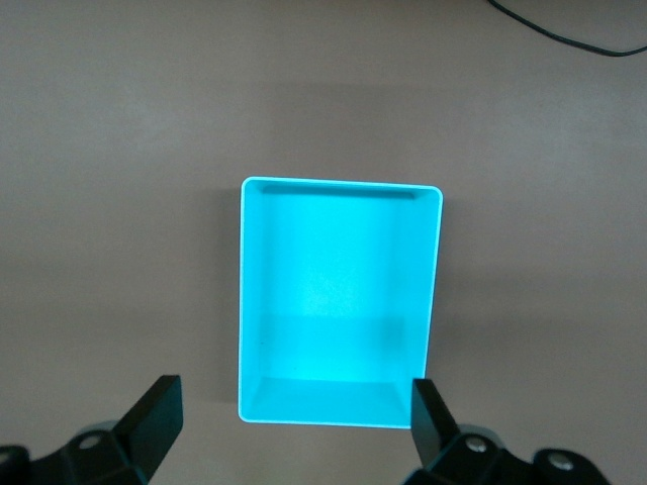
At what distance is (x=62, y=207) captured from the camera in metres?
0.527

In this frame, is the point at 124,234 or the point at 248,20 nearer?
the point at 248,20

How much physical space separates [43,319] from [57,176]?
0.677ft

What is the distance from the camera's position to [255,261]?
50.2 cm

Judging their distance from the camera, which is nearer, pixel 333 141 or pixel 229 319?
pixel 333 141

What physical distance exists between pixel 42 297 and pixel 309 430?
1.411 feet

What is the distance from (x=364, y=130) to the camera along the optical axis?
1.676ft

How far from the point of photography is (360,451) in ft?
1.935

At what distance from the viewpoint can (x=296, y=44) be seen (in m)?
0.493

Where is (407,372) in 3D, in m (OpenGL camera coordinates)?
(0.112, -0.176, -0.535)

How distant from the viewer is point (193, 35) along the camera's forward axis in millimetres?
491

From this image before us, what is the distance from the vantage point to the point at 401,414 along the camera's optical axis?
506 millimetres

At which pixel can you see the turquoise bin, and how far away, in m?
(339, 304), 0.550 m

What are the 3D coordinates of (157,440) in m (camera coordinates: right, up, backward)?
(-0.056, -0.065, -0.128)

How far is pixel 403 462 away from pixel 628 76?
2.030ft

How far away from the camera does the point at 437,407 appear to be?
12.4 cm

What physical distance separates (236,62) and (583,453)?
75.0cm

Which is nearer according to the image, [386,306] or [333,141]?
[333,141]
